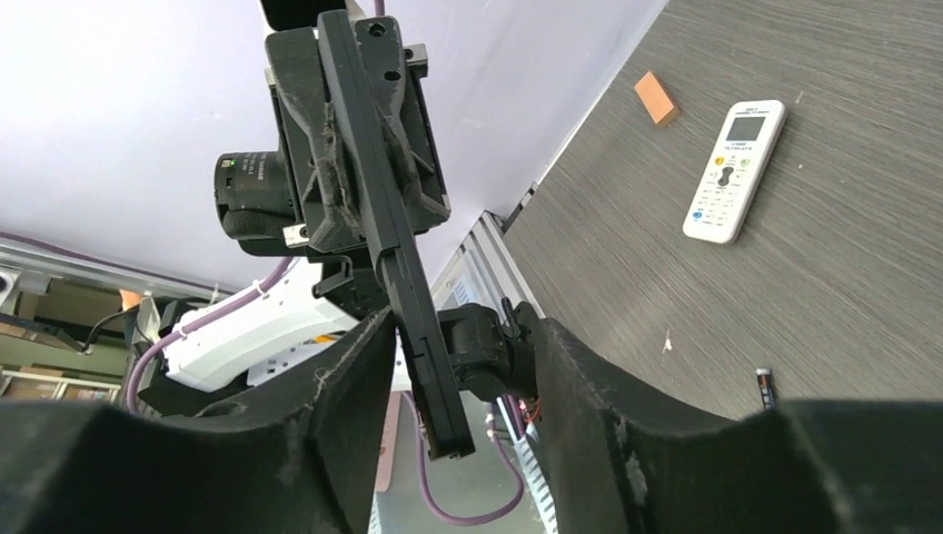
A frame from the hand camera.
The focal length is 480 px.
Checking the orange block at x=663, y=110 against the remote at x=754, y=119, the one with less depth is the remote.
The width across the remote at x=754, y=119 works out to 1.9 inches.
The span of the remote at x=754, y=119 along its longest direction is 5.1 inches.
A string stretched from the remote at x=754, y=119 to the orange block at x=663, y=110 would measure 4.6 inches.
